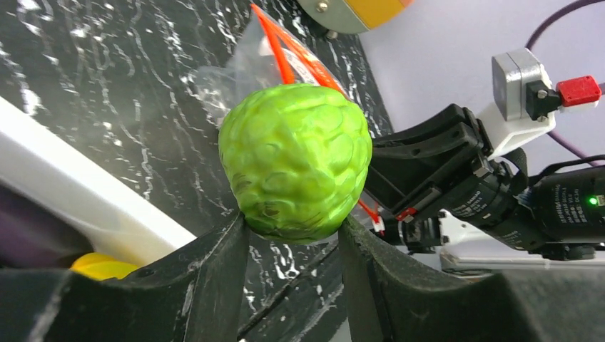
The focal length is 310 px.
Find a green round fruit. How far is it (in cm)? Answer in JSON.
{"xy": [295, 140], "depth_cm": 10.9}
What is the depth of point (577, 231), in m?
0.229
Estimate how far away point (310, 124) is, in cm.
11.1
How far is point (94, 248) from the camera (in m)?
0.298
